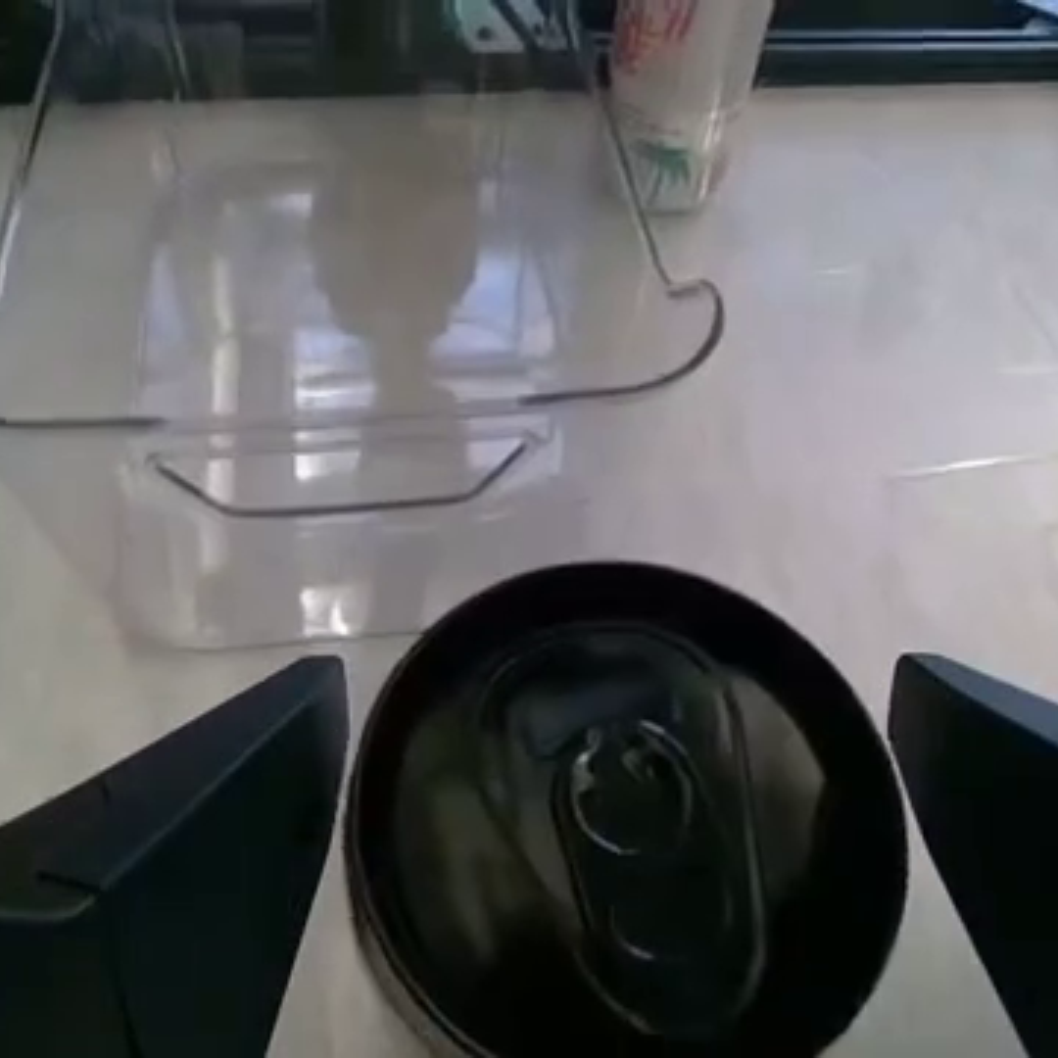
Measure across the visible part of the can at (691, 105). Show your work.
Actual span: about 5.0 cm
Endpoints: (612, 105), (742, 105)
Span in pixels = 742 - 612 = 130 px
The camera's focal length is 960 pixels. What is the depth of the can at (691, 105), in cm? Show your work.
Distance = focal length * actual span / span in pixels = 960 * 5.0 / 130 = 36.9 cm
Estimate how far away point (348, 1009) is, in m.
0.218
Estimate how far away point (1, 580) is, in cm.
27.2
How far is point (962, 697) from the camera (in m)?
0.091
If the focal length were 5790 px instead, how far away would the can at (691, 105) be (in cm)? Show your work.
Distance = focal length * actual span / span in pixels = 5790 * 5.0 / 130 = 222.7 cm
